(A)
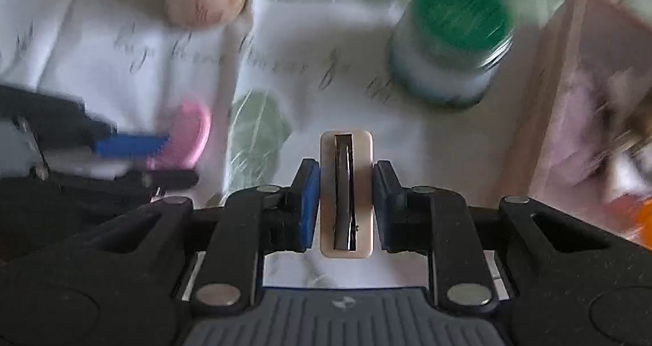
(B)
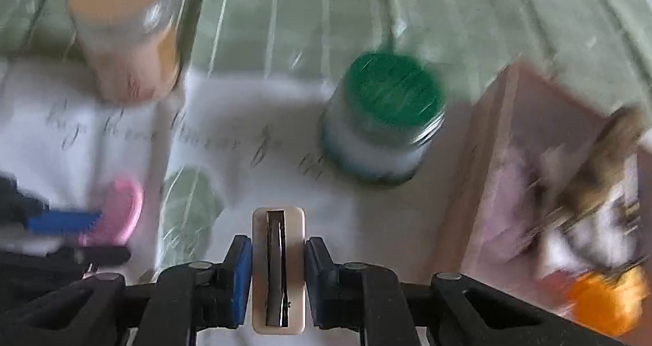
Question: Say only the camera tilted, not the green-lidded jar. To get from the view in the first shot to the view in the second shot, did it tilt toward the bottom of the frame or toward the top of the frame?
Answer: Toward the top of the frame.

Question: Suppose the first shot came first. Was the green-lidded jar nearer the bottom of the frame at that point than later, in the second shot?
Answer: No.

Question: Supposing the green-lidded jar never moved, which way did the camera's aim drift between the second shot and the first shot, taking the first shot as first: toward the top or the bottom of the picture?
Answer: The top.

